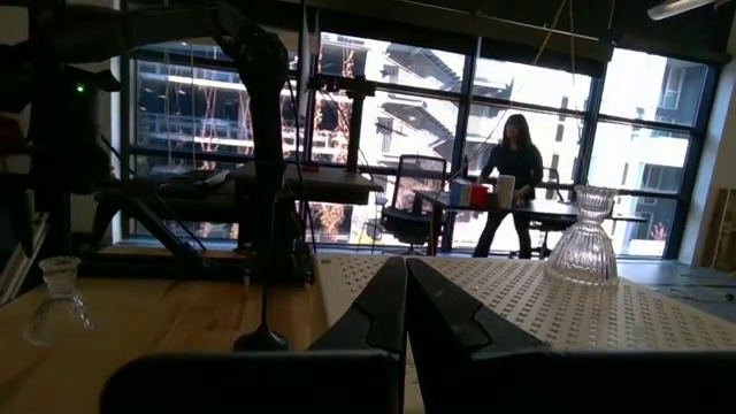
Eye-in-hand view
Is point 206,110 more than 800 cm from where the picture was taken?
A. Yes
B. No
B
